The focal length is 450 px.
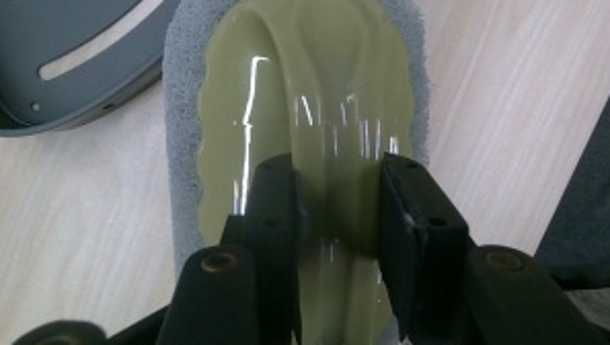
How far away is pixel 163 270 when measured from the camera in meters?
0.239

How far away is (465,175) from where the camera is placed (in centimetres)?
25.7

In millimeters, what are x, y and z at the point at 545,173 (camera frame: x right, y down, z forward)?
(141, 0, 263)

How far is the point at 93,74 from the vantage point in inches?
8.57

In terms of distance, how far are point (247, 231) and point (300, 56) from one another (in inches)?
1.71

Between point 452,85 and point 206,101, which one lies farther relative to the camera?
point 452,85

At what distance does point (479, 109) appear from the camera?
0.828ft

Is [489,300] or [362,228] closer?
[489,300]

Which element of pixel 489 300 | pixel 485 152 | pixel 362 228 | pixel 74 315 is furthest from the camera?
pixel 485 152

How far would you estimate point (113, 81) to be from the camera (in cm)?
21.9

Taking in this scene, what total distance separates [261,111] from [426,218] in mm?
47

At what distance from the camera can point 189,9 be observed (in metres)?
0.114

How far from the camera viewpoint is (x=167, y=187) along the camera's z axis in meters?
0.233

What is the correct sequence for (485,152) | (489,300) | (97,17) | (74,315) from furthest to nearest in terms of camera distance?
(485,152) > (74,315) > (97,17) > (489,300)

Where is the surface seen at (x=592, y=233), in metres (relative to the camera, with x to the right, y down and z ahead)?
(0.221, 0.046, 0.347)

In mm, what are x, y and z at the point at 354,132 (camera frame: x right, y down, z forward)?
(11, -9, 101)

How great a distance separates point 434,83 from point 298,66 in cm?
16.7

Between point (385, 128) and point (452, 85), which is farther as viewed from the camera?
point (452, 85)

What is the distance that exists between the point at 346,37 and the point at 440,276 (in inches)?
2.27

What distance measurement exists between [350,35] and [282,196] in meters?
0.044

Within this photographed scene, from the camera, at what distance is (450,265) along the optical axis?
0.078m

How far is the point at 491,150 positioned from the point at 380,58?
6.88 inches

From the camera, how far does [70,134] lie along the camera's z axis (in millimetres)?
222
